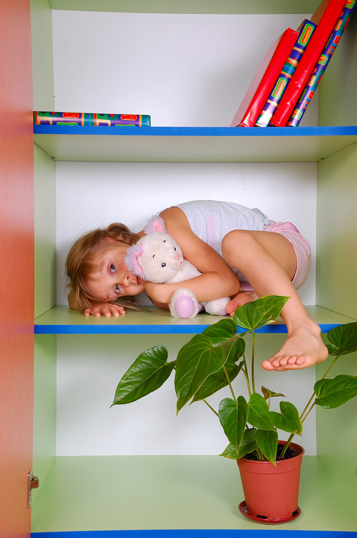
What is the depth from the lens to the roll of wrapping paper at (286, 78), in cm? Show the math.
Opposite edges: (310, 21), (260, 127)
Actual span across the view ≈ 25.6 cm
Span in the image = √((310 - 260)² + (127 - 21)²) = 117 px
Focal length ≈ 510 px
Distance from the camera = focal length × actual span / span in the image = 510 × 25.6 / 117 = 111.6 cm
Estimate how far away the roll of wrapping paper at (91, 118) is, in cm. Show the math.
Opposite edges: (33, 118), (150, 121)
Actual span across the view ≈ 25.3 cm
Span in the image = √((150 - 33)² + (121 - 118)²) = 117 px
Distance from the camera = focal length × actual span / span in the image = 510 × 25.3 / 117 = 110.3 cm
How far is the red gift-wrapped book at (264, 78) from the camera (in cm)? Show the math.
Opposite edges: (290, 28), (241, 127)
Actual span across the view ≈ 24.2 cm
Span in the image = √((290 - 241)² + (127 - 28)²) = 110 px
Distance from the camera = focal length × actual span / span in the image = 510 × 24.2 / 110 = 112.2 cm
